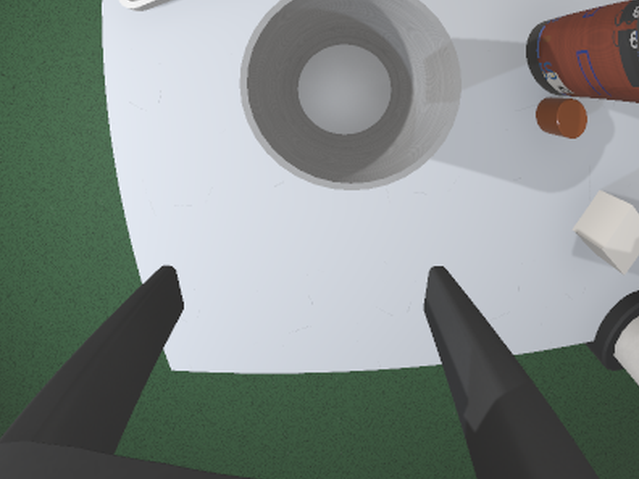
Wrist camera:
### which is deeper the point at [375, 416] or the cylinder at [562, 116]
Reply in plain English.
From the camera's viewpoint, the farther of the point at [375, 416] and the cylinder at [562, 116] is the point at [375, 416].

### Estimate the distance from the camera to the cube at [613, 231]. Measure in cm. Reply in plain English.
The distance between the lens and the cube at [613, 231] is 20 centimeters.

### Is the cup at [350, 83] at less than 12 centimeters from the camera?
no

### Estimate how far from the lens the point at [33, 339] is. Measure in cm. Reply in plain English.
The point at [33, 339] has a depth from the camera of 109 centimeters.

### Distance of the point at [410, 163] from the lens in cm? Reply in plain English.
The point at [410, 163] lies at roughly 15 centimeters from the camera.

### Tell me how far it is between the cube at [613, 231] and the cylinder at [562, 116]. Measure in cm. Reply in plain English.
Taking depth into account, the cube at [613, 231] and the cylinder at [562, 116] are 9 centimeters apart.

